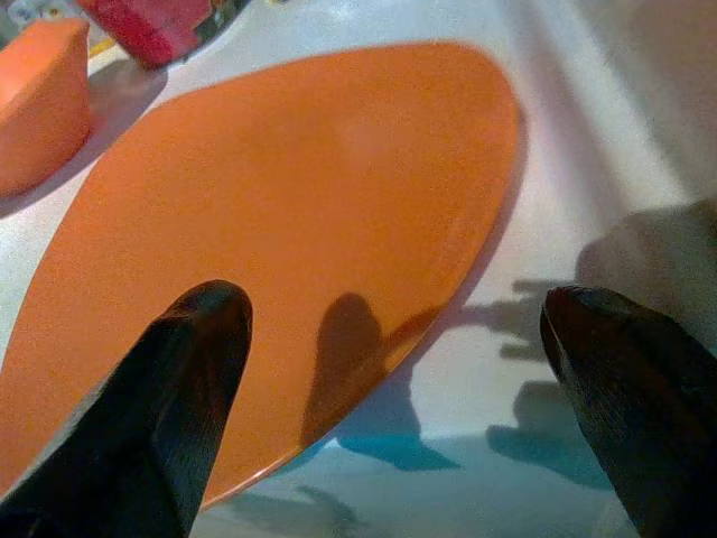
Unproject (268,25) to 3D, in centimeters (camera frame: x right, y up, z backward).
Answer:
(-6.9, 18.3, -34.3)

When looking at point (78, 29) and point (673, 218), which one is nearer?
point (673, 218)

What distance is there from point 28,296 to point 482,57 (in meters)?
0.240

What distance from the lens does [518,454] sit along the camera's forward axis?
4.41 inches

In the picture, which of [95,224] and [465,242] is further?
[95,224]

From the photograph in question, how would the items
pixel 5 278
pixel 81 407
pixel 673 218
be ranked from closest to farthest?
1. pixel 81 407
2. pixel 673 218
3. pixel 5 278

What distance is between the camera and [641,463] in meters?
0.068

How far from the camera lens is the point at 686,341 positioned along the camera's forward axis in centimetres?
6.9

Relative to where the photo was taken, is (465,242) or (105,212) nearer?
(465,242)

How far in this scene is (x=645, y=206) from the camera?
0.117 metres

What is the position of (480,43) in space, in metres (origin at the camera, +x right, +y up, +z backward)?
(0.056, 0.102, -0.207)

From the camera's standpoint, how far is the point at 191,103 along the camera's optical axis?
11.05 inches

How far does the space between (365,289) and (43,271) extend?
0.616ft

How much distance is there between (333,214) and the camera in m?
0.168

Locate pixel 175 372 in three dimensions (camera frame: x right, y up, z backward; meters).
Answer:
(-0.027, -0.016, -0.066)

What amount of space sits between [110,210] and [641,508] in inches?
10.26

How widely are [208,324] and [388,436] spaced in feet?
0.218

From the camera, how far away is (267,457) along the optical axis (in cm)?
12.4

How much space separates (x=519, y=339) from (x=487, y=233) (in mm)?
35

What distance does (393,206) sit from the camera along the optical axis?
157 millimetres

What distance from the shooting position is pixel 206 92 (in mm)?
280

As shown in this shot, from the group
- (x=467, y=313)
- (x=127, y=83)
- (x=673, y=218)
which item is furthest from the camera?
(x=127, y=83)

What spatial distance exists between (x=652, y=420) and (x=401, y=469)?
74mm
